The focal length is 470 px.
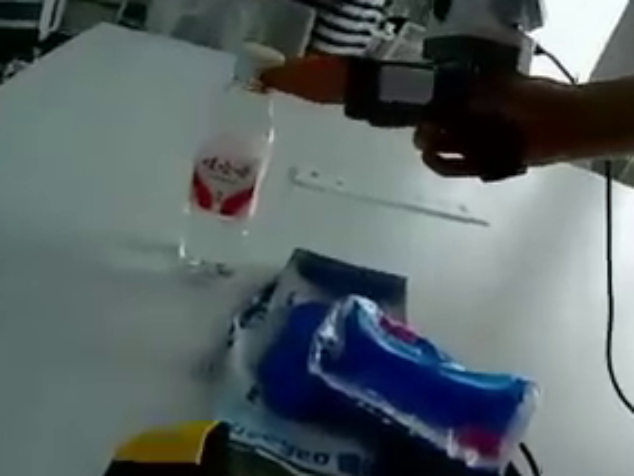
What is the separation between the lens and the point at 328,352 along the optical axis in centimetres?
28.6

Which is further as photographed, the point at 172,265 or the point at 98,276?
the point at 172,265

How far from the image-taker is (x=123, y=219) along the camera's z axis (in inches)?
15.64

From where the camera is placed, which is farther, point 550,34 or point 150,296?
point 550,34

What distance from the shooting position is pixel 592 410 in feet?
1.114

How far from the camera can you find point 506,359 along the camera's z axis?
0.382 meters

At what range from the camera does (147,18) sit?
40.17 inches

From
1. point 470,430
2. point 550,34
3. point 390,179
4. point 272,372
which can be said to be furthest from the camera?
point 550,34

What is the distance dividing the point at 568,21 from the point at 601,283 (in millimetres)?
3552

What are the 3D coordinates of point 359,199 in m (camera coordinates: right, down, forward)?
(0.052, -0.048, 0.583)

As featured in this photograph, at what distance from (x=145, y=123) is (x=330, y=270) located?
1.140 ft

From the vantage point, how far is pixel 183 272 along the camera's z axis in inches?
14.44

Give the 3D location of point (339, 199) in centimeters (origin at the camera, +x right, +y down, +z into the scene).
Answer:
(2.6, -4.6, 56.4)

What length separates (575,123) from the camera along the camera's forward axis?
0.867 ft

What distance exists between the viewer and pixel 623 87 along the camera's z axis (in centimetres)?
24.2

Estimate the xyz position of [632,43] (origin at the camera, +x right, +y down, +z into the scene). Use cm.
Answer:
(206.9, -137.4, 247.5)

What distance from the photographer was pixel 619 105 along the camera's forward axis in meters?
0.242

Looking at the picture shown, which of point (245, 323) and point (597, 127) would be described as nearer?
point (597, 127)

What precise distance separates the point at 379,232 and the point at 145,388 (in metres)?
0.330

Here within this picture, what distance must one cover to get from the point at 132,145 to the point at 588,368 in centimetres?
55.0

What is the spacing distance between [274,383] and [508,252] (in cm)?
41.4

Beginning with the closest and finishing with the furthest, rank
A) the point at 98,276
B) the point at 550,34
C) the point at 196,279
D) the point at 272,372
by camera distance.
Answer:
the point at 272,372, the point at 98,276, the point at 196,279, the point at 550,34

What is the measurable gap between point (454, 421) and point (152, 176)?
37.5 centimetres
